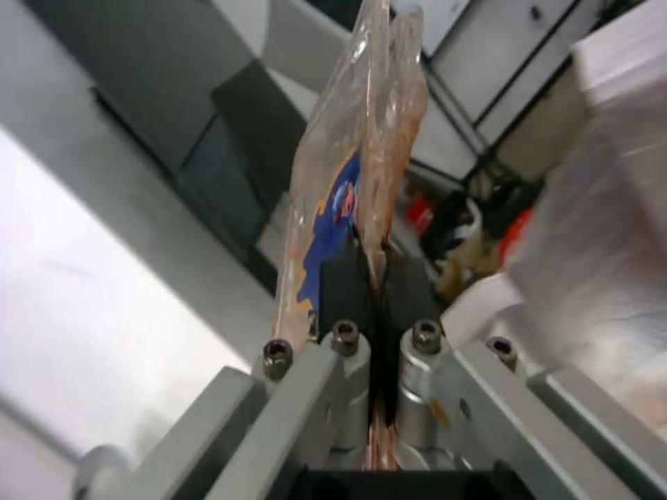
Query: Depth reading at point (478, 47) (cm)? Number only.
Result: 251.9
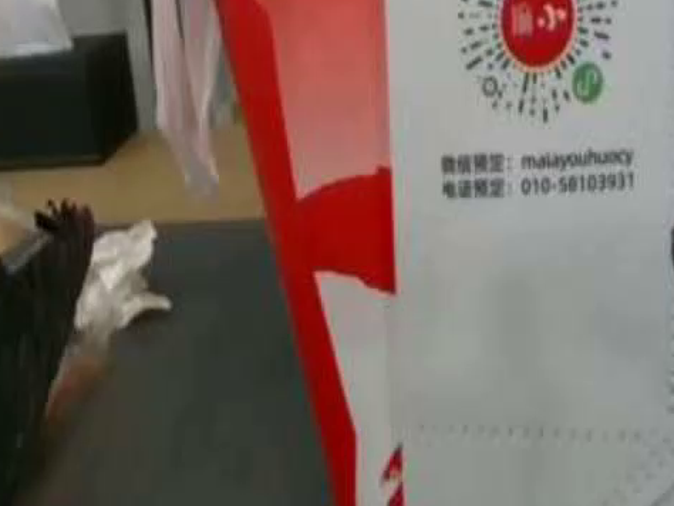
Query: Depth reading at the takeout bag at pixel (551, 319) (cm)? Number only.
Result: 22.1
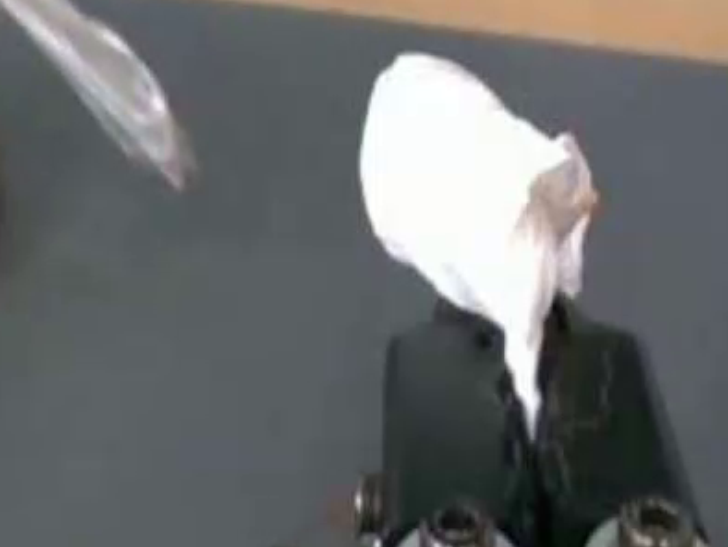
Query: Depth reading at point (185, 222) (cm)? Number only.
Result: 21.3
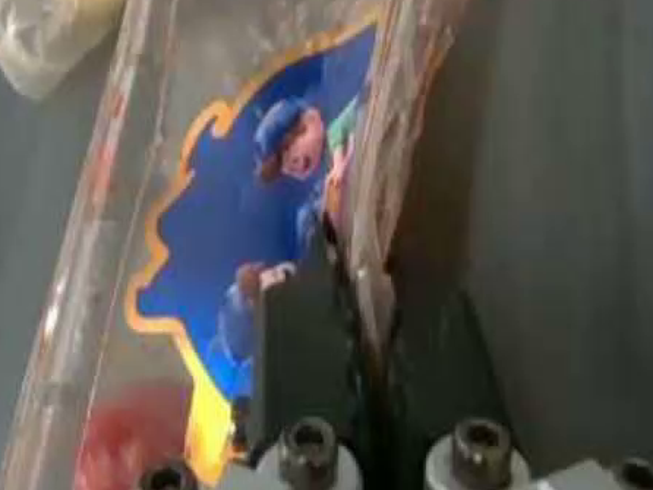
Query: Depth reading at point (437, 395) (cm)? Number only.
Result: 10.4
